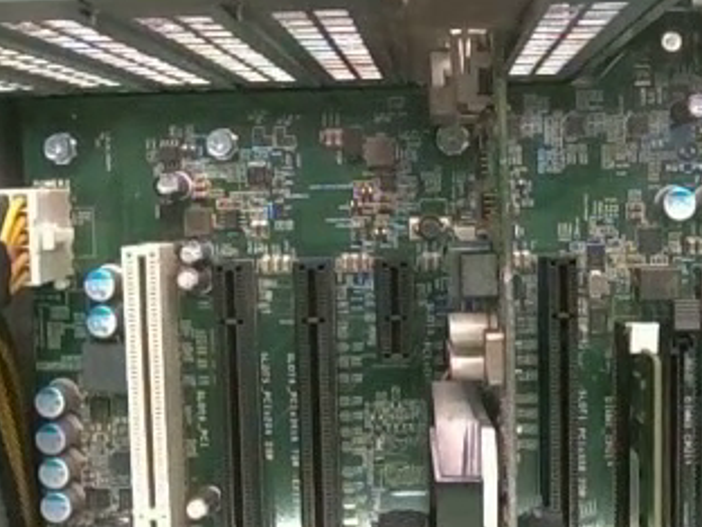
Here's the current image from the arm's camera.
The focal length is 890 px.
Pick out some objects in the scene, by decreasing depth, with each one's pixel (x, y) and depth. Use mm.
silver blue capacitor: [59, 397]; 221 mm
silver blue capacitor: [102, 323]; 220 mm
silver blue capacitor: [102, 284]; 219 mm
black expansion slot: [392, 275]; 217 mm
silver blue capacitor: [678, 203]; 216 mm

